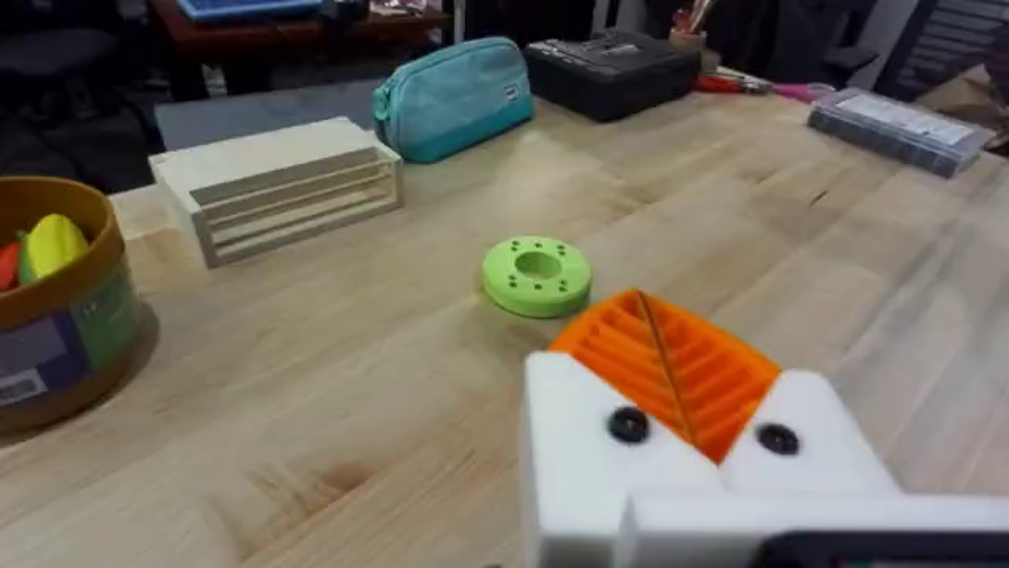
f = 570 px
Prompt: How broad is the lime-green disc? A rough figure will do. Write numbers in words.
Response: Eighty-five millimetres

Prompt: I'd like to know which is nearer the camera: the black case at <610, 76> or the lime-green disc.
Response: The lime-green disc

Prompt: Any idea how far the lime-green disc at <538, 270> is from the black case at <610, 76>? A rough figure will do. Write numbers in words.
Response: Three hundred seventy-three millimetres

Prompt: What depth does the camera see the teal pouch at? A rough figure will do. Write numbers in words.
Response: Six hundred thirty-seven millimetres

